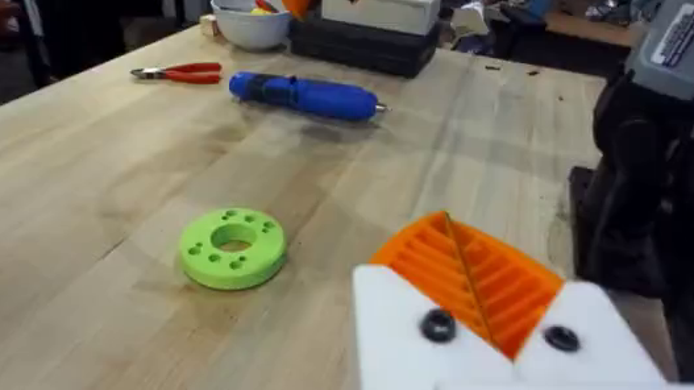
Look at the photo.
Question: Could you figure out which of the green disc seen at (233, 247) and the screwdriver seen at (327, 99) is farther away?
Answer: The screwdriver

Question: Before I do anything, I need to know how wide the green disc seen at (233, 247) is. Use metres.
Answer: 0.085 m

